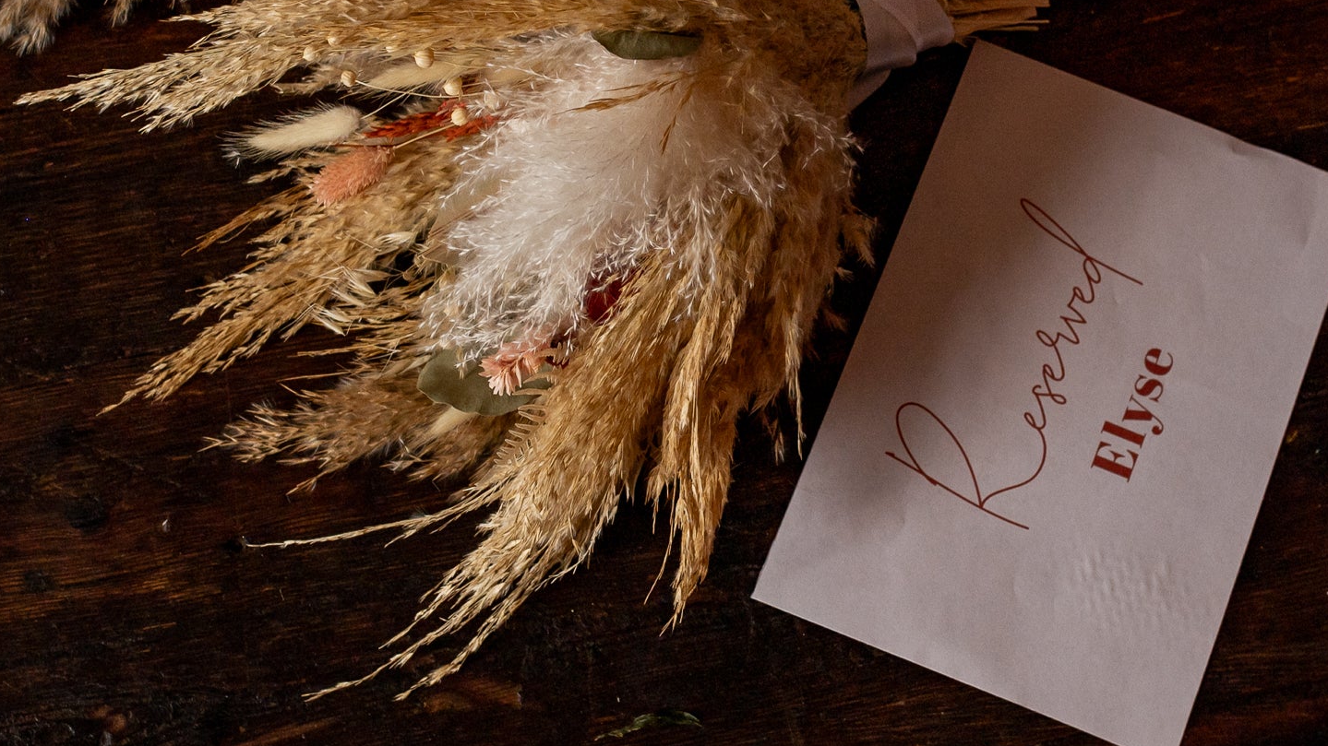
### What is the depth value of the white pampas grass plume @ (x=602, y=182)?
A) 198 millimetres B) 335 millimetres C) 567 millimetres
C

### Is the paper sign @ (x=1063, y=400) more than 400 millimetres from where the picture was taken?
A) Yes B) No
A

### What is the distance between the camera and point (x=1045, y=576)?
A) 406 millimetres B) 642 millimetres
B

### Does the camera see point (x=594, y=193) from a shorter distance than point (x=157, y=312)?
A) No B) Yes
B

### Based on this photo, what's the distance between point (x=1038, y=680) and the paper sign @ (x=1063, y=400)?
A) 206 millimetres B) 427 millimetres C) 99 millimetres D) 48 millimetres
C

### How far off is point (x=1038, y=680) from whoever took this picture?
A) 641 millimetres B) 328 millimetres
A

